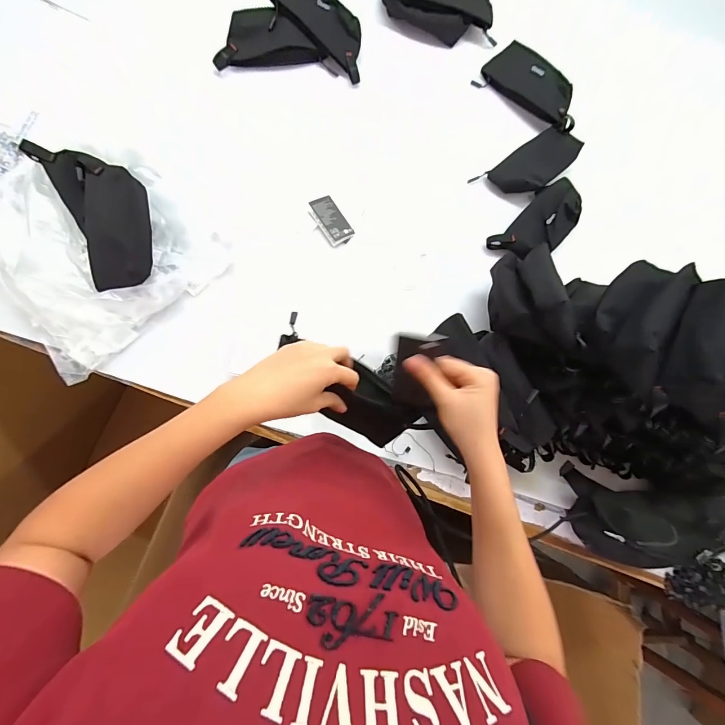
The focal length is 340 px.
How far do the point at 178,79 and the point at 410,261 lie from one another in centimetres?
57.3

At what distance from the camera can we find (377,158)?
0.690 meters

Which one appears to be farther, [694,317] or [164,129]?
[164,129]

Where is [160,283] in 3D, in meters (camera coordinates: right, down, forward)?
(-0.341, -0.132, 0.580)

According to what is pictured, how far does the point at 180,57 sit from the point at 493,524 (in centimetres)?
96.9

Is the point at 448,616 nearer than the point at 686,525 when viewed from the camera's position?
Yes

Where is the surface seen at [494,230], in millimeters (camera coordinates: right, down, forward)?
(257, -256, 666)

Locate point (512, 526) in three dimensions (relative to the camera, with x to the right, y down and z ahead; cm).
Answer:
(14.9, 16.3, 33.8)

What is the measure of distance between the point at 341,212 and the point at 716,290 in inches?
22.04

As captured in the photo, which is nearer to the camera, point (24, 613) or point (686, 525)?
point (24, 613)

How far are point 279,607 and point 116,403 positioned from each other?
4.473 ft

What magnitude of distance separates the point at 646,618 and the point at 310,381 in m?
1.842

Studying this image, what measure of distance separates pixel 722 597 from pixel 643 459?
0.304 metres

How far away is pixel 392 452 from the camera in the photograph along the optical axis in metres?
0.593

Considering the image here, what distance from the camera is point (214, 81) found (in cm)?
67.6

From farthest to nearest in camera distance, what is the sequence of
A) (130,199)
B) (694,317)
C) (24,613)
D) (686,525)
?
(686,525) → (130,199) → (694,317) → (24,613)

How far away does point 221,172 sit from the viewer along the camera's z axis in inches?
24.73

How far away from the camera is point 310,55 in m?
0.695

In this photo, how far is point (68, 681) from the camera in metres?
0.158

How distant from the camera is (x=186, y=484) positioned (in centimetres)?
60.0

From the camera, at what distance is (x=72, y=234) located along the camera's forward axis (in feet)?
1.783

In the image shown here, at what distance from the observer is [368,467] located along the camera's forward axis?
1.423 feet

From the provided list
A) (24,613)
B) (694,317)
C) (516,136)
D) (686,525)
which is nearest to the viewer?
(24,613)
